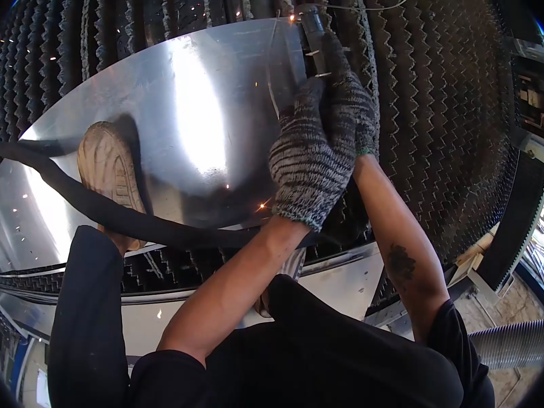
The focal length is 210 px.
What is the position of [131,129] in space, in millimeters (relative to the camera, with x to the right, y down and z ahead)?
(-272, -145, 322)

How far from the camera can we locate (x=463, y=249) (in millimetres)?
886

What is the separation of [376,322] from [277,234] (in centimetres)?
114.7

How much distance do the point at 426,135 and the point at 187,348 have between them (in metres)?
0.728

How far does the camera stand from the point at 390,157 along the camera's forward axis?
482 mm

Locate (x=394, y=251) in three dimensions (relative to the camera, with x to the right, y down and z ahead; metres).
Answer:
(0.168, 0.065, 0.247)

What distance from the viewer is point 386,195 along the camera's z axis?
24.4 centimetres

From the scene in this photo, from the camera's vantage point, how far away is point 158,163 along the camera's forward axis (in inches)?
14.30

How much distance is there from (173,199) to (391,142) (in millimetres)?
538

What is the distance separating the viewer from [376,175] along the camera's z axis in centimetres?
24.6

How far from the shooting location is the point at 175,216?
40.9 cm

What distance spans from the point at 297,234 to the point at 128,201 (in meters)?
0.304

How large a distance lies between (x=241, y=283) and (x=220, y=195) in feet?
0.780

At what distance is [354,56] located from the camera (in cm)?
37.7

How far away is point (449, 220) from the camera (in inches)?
27.29

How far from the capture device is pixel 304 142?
208 millimetres

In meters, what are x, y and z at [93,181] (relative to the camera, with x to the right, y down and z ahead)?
(-0.291, -0.035, 0.247)
